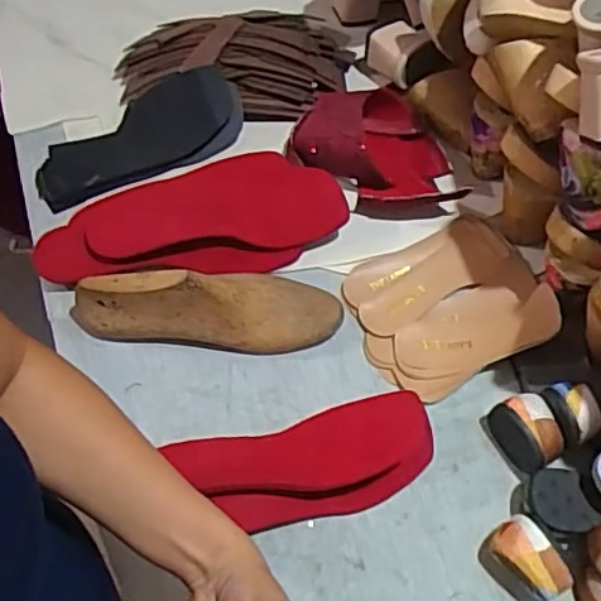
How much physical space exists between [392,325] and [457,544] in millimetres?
202

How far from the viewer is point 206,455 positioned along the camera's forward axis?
587 millimetres

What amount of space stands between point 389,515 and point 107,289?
308 mm

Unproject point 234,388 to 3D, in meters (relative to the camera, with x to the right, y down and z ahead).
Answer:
(-0.060, 0.080, 0.645)

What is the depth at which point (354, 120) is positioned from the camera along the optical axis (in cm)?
71.5

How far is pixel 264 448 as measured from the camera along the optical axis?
591 millimetres

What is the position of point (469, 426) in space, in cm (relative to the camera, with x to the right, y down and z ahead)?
(15.1, 11.2, 63.7)

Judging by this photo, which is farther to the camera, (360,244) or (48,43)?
(48,43)

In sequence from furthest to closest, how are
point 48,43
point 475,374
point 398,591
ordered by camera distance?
point 48,43 → point 475,374 → point 398,591

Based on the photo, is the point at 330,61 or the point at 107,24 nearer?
the point at 330,61

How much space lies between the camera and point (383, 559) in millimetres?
577

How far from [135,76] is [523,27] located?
1.412 ft

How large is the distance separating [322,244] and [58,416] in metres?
0.365

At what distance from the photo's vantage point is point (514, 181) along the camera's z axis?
672 millimetres

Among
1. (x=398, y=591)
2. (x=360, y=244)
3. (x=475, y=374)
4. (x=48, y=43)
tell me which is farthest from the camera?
(x=48, y=43)

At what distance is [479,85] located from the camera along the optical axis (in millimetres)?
697

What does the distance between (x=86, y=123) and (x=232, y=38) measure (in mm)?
191

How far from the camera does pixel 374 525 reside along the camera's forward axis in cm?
59.1

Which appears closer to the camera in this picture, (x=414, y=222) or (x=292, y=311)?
(x=292, y=311)

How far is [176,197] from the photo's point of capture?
2.336 ft

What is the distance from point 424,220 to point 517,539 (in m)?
0.329

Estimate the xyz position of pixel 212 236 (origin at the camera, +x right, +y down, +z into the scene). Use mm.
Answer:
(-85, -62, 683)

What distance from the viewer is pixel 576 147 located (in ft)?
1.803
